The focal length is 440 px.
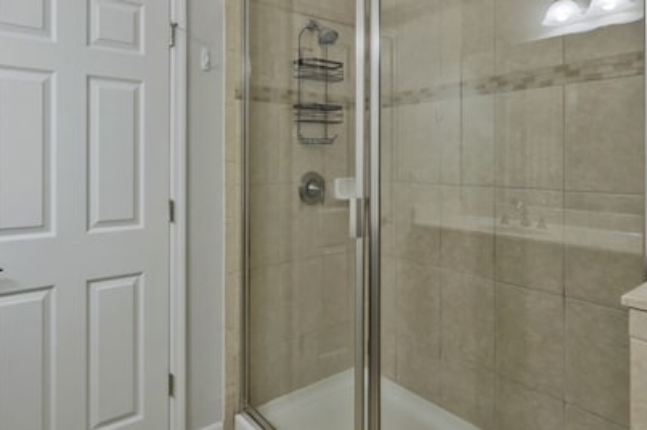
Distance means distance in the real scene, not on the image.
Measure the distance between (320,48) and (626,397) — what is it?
1509 millimetres

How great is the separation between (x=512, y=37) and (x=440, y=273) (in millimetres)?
930

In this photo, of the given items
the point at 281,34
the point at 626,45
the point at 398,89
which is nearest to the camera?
the point at 626,45

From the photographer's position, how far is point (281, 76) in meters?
1.85

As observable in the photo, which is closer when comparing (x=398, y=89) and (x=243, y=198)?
(x=398, y=89)

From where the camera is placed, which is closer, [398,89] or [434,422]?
[398,89]

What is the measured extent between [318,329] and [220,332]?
0.52 metres

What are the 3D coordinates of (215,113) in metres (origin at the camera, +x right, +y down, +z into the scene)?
(-0.50, -0.47, 1.93)

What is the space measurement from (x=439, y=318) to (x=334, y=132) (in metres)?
0.88

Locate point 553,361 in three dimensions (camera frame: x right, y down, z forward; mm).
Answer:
(783, 499, 1665)

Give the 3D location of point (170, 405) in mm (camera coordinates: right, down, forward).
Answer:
(-670, 815, 1915)

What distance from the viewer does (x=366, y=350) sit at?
158 centimetres

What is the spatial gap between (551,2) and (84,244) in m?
1.83

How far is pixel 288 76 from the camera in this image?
182 centimetres

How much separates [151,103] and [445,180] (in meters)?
1.21

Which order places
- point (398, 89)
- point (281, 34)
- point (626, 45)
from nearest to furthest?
point (626, 45) < point (398, 89) < point (281, 34)

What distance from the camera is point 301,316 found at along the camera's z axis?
193 cm

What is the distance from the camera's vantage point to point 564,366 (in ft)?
5.36

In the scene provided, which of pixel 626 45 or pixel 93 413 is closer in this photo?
pixel 626 45

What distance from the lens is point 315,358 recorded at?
73.6 inches

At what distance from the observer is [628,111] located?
1220mm

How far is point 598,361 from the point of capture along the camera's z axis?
5.01 ft

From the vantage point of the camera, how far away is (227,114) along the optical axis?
1.97 metres
